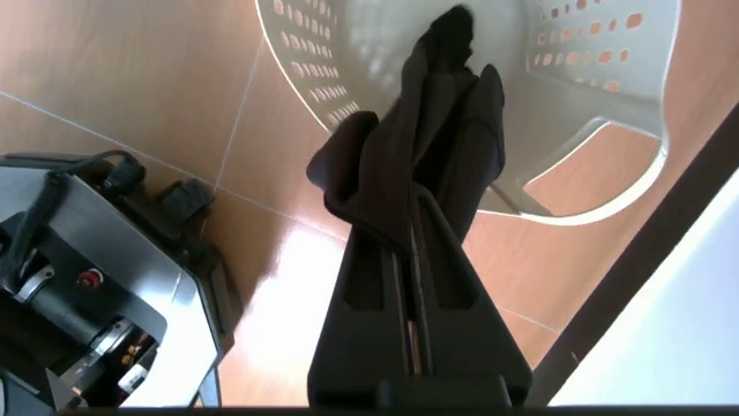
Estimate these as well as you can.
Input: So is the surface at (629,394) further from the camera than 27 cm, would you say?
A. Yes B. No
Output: A
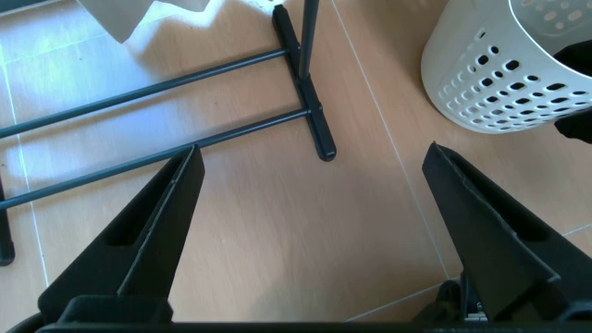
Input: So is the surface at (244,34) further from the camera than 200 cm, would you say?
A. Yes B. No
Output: B
